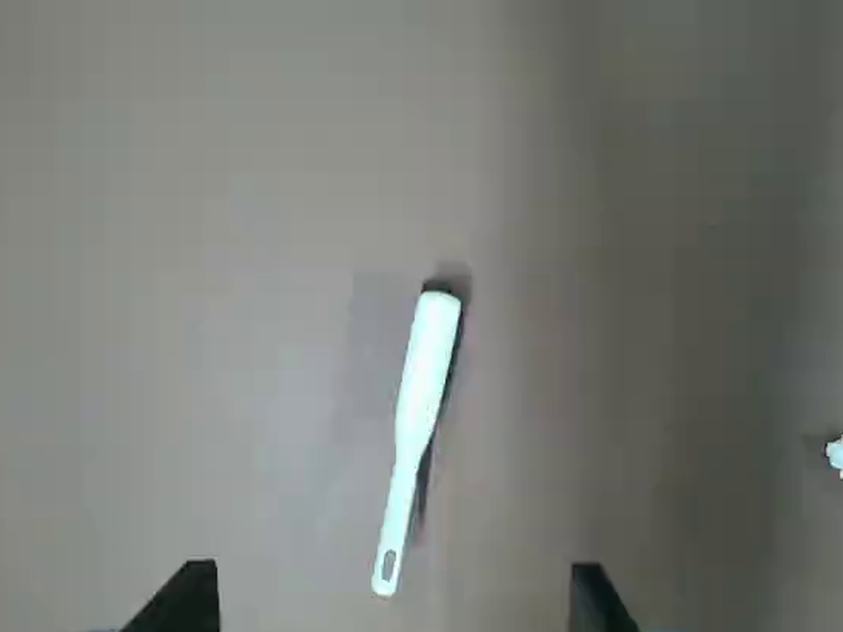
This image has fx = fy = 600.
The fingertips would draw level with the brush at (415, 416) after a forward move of 40.5 centimetres.
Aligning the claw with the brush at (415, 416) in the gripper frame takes 1.2 centimetres to the left and 3.7 centimetres down.
